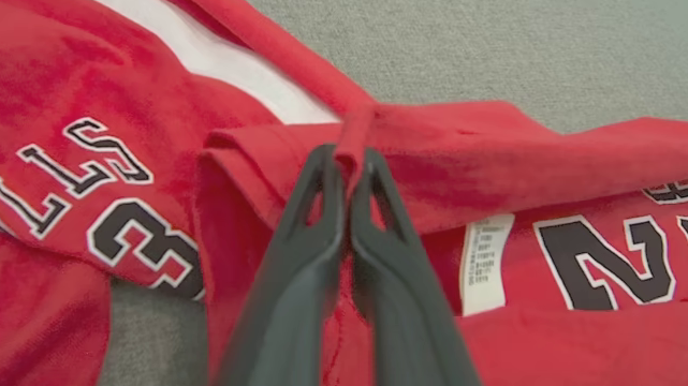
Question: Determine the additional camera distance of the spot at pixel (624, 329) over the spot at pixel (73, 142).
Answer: 84 millimeters

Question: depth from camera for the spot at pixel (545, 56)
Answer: 292 millimeters

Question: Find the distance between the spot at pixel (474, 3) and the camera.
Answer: 286 millimeters

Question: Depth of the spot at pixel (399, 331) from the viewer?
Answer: 70 millimeters

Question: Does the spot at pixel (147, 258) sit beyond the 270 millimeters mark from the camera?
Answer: No

